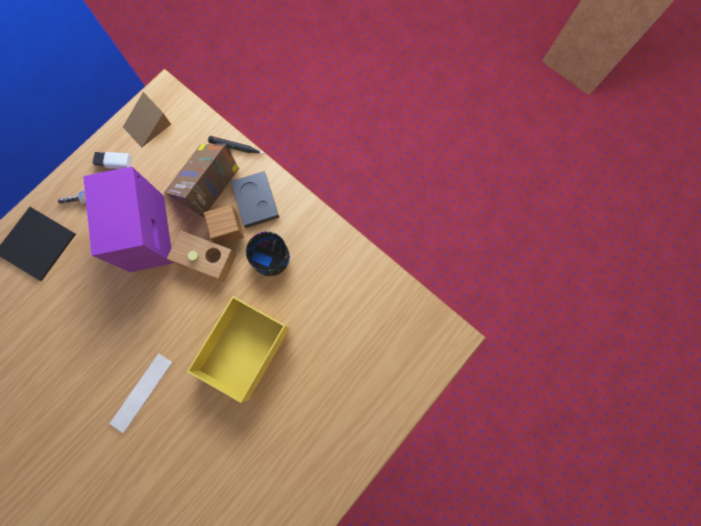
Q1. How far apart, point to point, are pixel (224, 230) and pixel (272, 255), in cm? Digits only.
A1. 8

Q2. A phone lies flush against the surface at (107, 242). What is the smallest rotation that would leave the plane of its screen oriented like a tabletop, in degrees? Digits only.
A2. 0

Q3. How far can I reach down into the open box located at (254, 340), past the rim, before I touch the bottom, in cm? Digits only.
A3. 5

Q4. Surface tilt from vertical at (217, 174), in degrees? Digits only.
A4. 0

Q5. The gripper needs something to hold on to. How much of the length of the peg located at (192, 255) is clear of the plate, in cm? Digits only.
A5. 1

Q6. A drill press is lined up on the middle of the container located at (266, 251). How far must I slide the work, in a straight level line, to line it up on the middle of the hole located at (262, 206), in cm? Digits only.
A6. 8

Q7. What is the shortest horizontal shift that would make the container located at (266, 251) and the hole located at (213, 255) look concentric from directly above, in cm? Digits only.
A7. 8

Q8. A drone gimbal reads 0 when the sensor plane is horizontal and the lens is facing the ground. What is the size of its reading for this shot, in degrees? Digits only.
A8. 12

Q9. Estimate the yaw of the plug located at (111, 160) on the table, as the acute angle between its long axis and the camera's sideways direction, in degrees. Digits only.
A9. 4

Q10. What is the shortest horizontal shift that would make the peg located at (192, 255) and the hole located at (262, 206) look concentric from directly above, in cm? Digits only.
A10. 12

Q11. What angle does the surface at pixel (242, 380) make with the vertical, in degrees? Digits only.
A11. 90

